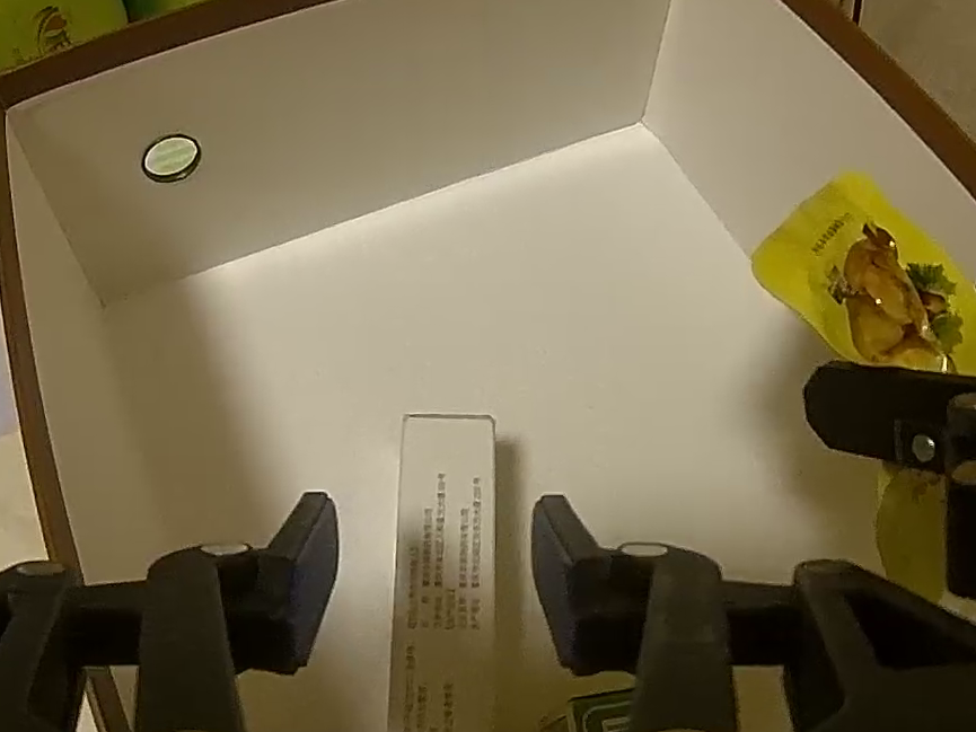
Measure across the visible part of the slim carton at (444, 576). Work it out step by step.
Real size ~ 2.7 cm
Edge pixels: (395, 576), (496, 578)
Size in pixels = sqrt((496 - 395)**2 + (578 - 576)**2) = 101 px
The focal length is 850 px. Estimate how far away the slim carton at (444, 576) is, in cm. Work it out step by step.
Depth = focal length * real size / size in pixels = 850 * 2.7 / 101 = 22.7 cm
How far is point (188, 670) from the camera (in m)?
0.072
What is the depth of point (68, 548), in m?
0.144
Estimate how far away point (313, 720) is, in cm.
22.8
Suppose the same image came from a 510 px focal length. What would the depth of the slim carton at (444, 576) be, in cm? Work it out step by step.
Depth = focal length * real size / size in pixels = 510 * 2.7 / 101 = 13.6 cm
